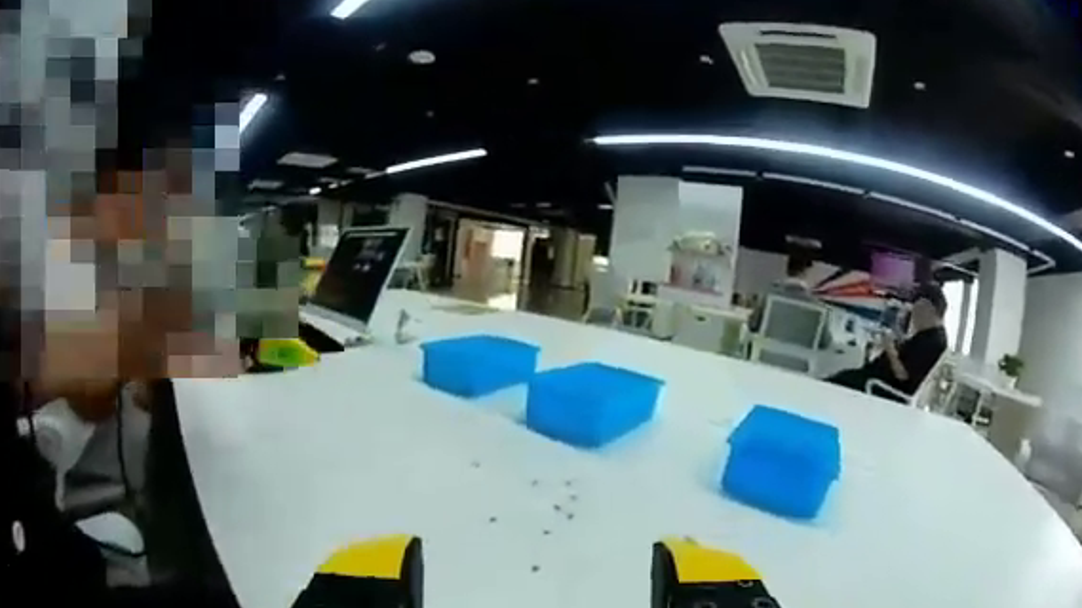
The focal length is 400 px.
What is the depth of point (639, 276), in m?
4.462
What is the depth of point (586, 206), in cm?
449.7
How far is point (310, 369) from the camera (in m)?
0.561
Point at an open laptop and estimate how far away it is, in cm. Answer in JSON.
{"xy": [356, 276], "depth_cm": 83.4}
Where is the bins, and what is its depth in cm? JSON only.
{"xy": [480, 363], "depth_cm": 54.7}
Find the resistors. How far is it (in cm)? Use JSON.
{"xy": [556, 508], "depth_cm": 31.3}
